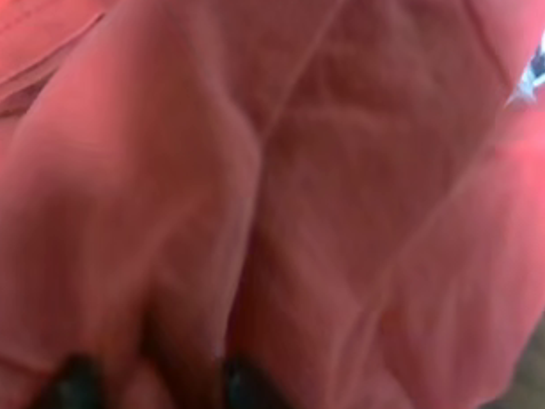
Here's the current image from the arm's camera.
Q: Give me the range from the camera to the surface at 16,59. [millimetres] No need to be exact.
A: around 126 millimetres
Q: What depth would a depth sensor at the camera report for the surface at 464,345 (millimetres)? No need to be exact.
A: around 171 millimetres
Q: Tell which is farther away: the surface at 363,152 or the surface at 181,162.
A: the surface at 363,152
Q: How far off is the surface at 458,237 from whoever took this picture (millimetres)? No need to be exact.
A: around 164 millimetres
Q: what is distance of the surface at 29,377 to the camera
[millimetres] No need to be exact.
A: around 81 millimetres
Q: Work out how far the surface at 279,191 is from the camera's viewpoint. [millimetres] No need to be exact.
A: around 115 millimetres
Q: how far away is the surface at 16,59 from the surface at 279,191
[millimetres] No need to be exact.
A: around 69 millimetres
